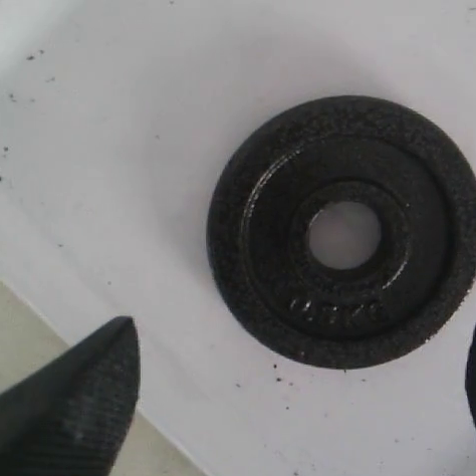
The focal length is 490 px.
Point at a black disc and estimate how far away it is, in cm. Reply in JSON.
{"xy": [369, 151], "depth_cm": 15.3}
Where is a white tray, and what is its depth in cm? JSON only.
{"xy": [122, 143], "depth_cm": 16.2}
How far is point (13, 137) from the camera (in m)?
0.160
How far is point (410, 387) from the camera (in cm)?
18.4
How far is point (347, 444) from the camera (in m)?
0.188
